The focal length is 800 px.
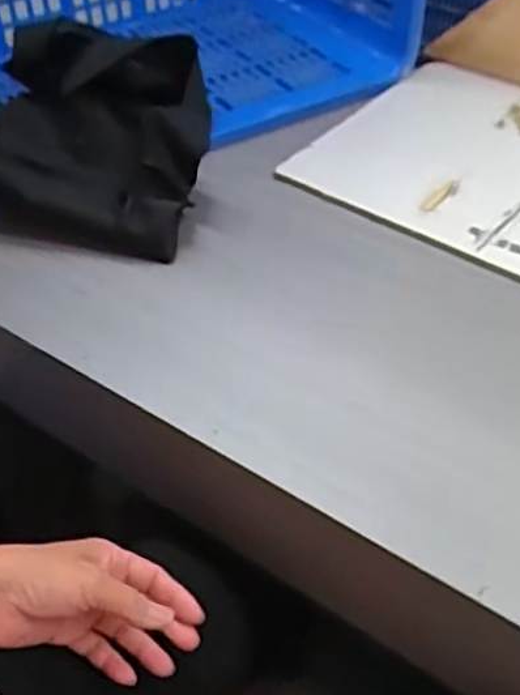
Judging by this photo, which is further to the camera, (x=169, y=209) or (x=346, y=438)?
(x=169, y=209)

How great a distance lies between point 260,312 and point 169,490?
16.4 cm

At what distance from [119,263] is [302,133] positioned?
0.863ft

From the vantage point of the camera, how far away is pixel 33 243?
72.4cm

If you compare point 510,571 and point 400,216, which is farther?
point 400,216

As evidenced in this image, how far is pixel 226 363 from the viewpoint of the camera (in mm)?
631

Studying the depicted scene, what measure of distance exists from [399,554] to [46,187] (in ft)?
1.405

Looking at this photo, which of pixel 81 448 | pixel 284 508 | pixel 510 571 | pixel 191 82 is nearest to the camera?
pixel 510 571

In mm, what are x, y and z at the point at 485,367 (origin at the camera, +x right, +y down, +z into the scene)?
(171, 15, 610)

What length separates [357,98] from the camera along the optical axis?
910 millimetres

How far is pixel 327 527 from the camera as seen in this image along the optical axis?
1.738 ft

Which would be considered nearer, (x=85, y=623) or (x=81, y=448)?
(x=85, y=623)

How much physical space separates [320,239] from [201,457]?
25.2 cm

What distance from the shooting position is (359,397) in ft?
1.966

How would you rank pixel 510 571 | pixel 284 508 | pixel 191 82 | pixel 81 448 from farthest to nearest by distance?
pixel 191 82, pixel 81 448, pixel 284 508, pixel 510 571

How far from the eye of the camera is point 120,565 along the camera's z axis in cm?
53.2

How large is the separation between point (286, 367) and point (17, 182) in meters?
0.292

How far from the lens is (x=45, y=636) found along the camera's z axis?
52.0cm

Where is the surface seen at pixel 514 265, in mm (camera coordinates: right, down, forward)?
(220, -71, 694)

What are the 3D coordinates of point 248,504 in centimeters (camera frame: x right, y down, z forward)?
(-0.8, 11.3, 57.1)

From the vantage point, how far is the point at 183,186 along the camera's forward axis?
72.8cm

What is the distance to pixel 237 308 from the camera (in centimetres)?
67.2

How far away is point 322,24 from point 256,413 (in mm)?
578
